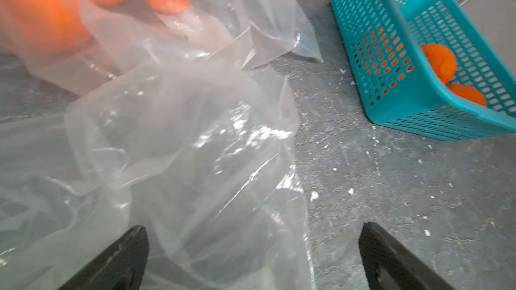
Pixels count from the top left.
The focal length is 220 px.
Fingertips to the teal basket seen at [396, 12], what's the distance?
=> 29.8 cm
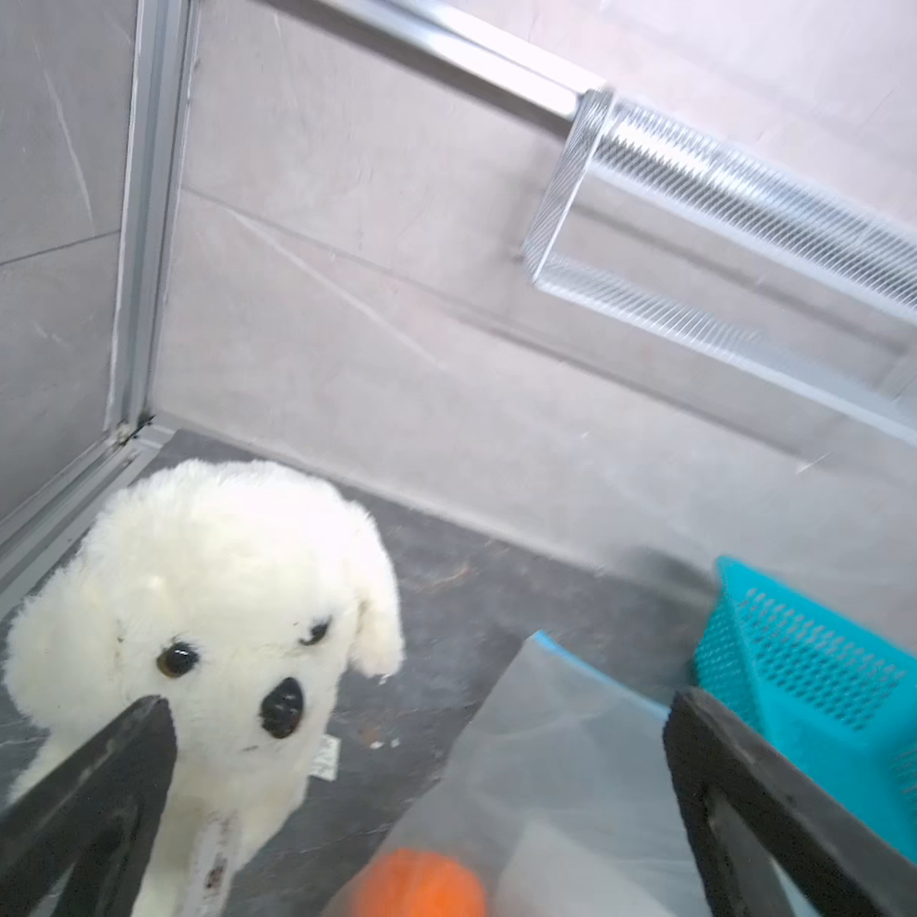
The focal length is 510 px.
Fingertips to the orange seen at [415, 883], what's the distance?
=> 19.5 cm
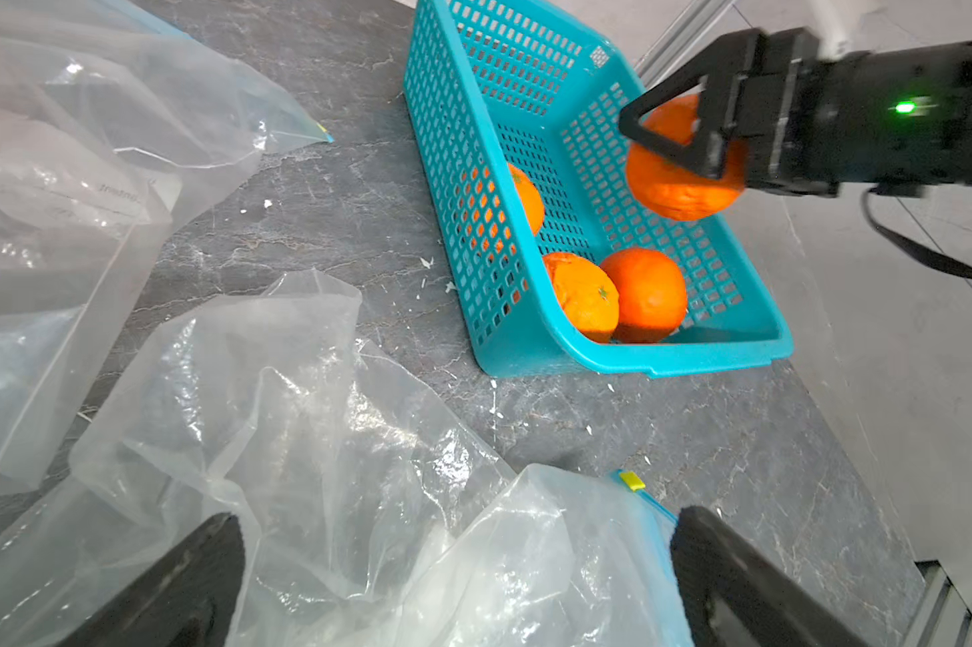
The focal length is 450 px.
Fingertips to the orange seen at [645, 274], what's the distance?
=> 30.0 cm
